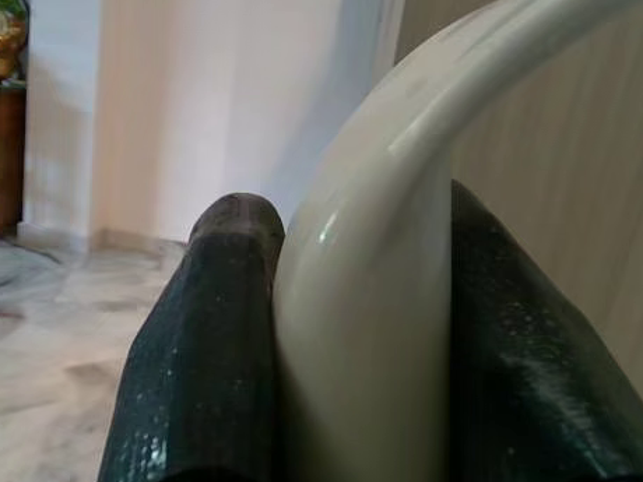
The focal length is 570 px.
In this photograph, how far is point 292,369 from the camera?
62 mm

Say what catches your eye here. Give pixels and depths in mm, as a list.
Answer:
- dustpan handle (385, 308): 58 mm

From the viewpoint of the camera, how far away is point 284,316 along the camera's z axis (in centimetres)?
6.3

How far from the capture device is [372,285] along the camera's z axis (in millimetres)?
57

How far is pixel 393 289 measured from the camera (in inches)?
2.27

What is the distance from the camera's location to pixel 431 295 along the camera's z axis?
0.060 metres

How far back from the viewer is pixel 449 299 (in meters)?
0.064
